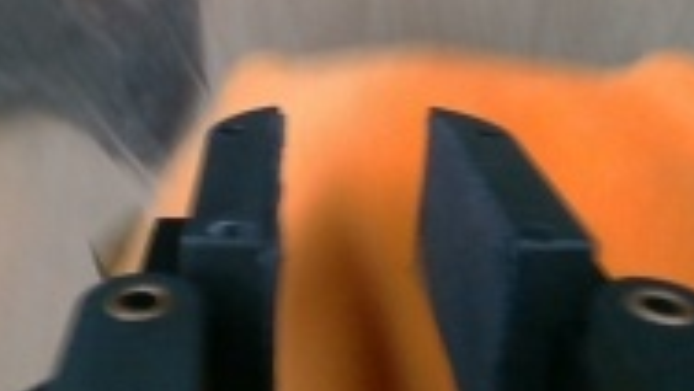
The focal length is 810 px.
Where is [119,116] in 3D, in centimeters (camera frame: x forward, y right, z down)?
(24.9, -7.2, -2.5)

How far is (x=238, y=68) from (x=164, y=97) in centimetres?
2.9

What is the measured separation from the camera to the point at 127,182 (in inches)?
9.91

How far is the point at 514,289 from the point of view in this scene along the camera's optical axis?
75 mm

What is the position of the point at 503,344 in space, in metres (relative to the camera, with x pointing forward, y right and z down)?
(0.077, 0.014, 0.014)

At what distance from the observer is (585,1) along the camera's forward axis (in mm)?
267

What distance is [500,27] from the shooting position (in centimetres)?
26.6

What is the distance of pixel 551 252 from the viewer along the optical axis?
0.074m

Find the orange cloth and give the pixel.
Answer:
[636,153]

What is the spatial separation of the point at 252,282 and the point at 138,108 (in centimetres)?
18.9

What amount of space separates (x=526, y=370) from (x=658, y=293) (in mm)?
14

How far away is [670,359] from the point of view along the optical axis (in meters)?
0.065

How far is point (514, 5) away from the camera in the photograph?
0.268 metres

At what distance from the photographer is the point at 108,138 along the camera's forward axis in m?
0.255
